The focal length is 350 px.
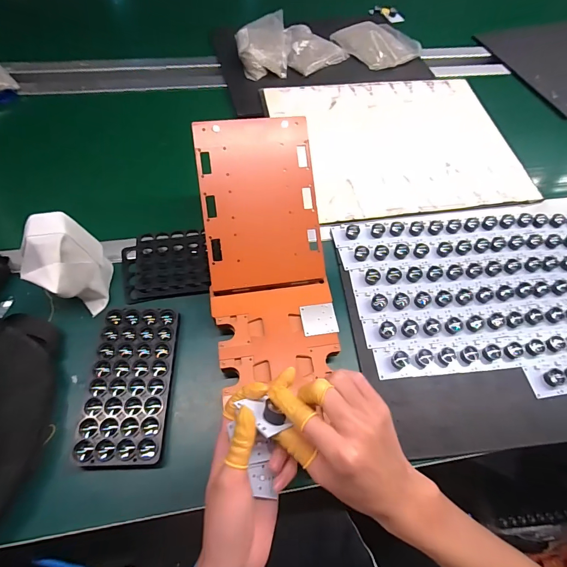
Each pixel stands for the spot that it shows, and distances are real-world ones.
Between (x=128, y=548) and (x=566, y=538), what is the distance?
0.972 metres

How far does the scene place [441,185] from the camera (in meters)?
0.654

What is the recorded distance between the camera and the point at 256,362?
0.448 m

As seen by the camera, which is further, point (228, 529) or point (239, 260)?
point (239, 260)

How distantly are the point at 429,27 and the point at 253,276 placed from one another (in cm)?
130.8

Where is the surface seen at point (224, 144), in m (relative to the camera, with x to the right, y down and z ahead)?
(-0.082, -0.192, 0.479)

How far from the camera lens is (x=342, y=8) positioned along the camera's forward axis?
4.048 feet

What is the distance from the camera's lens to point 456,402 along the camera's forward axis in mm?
468

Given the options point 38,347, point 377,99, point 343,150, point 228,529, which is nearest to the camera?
point 228,529

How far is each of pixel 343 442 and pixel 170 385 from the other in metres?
0.262

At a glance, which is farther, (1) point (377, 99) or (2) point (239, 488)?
(1) point (377, 99)

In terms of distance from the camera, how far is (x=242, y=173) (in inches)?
19.02

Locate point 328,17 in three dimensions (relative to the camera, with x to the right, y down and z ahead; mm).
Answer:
(161, -954, 1242)

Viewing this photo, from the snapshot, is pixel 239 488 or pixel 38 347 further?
pixel 38 347

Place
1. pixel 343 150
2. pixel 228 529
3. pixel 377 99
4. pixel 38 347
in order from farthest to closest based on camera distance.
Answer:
pixel 377 99
pixel 343 150
pixel 38 347
pixel 228 529

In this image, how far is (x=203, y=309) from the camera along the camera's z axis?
1.695 feet

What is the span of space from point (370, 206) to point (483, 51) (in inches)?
26.68

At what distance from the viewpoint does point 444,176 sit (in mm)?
661

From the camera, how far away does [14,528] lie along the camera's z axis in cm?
36.6

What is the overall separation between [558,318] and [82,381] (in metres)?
0.684

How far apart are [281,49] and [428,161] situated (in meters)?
0.421

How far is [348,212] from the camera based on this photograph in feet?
1.993

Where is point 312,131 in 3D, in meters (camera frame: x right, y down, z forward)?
(0.058, -0.301, 0.689)
